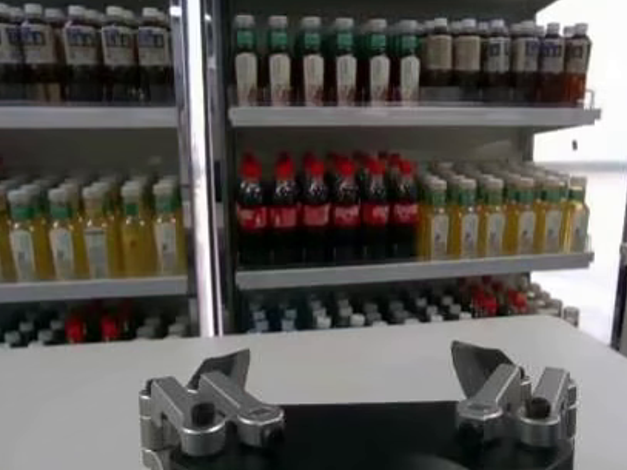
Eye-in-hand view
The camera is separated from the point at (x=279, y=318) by 1.30 m.
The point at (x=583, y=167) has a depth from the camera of 1.78 m.
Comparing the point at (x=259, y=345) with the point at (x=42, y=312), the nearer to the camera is the point at (x=259, y=345).
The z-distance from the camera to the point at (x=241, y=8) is 1.36 m.
